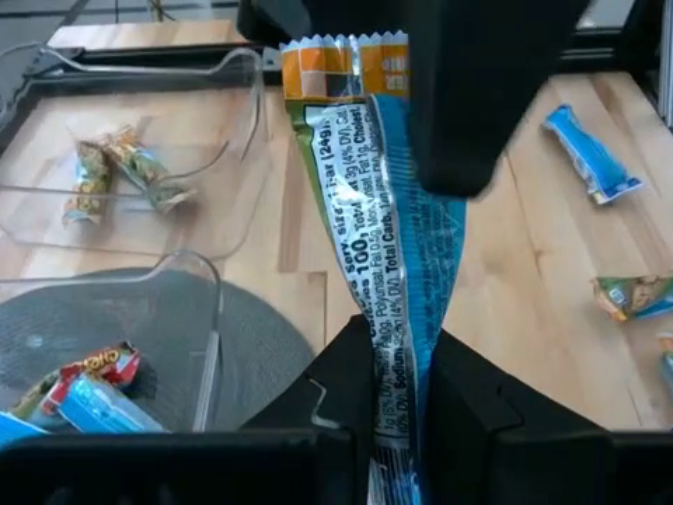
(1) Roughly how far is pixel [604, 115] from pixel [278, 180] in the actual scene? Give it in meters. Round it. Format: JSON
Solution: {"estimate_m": 0.36}
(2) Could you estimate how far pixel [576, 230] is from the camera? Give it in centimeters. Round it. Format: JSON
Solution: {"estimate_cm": 39}
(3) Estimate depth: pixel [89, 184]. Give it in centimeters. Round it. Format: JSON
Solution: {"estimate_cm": 45}
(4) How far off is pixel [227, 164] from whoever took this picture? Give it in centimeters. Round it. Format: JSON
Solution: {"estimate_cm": 48}
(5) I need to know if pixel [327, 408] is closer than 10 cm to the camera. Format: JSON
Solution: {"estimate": true}
